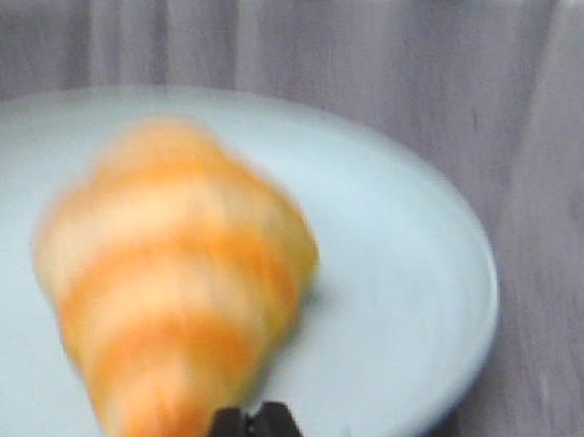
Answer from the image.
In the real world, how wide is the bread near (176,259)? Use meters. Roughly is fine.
0.08 m or so.
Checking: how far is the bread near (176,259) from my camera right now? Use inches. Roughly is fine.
Estimated at 7 in.
